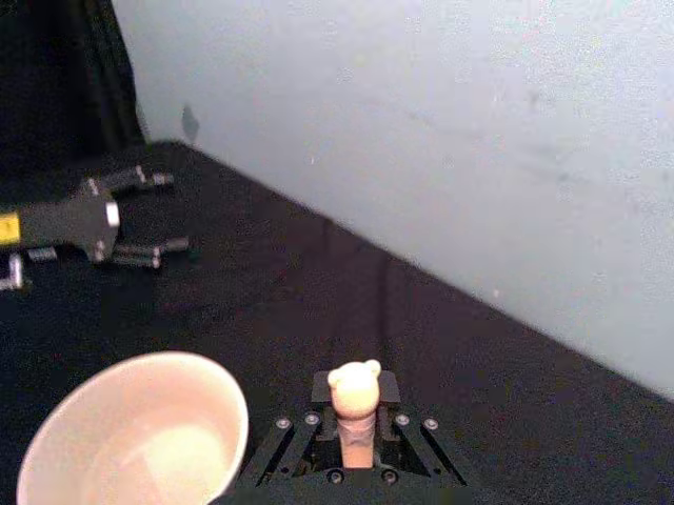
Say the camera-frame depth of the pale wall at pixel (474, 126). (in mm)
387mm from the camera.

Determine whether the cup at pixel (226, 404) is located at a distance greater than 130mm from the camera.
Yes

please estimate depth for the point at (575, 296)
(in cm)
The depth is 38.9cm.

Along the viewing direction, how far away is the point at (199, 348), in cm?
About 40.8cm from the camera.

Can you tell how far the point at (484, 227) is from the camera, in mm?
Somewhere near 427mm.

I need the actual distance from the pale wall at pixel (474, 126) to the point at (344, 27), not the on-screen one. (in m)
Just about 0.179m.

